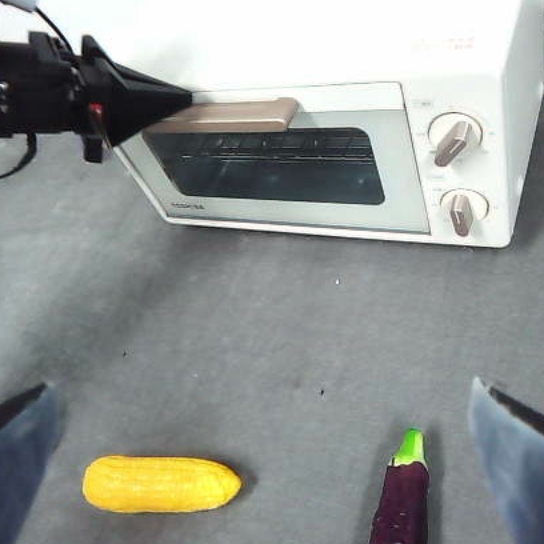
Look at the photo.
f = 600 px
Query: To get my fingers lined up with the eggplant near column 398, row 542, which way and how far do I move sideways?
Result: right 82 mm
Query: how about the eggplant near column 398, row 542, up or down from the gripper's centerline in the gripper cam?
Result: down
Query: What's the along-axis gap between the gripper tips and the eggplant near column 398, row 542?
Result: 188 mm
